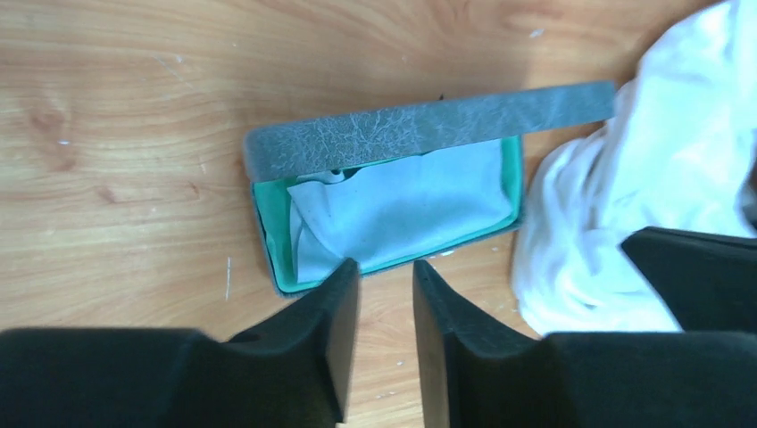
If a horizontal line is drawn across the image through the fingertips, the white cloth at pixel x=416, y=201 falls above it.
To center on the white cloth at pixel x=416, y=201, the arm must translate right.
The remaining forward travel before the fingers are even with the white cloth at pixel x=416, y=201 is 7 cm.
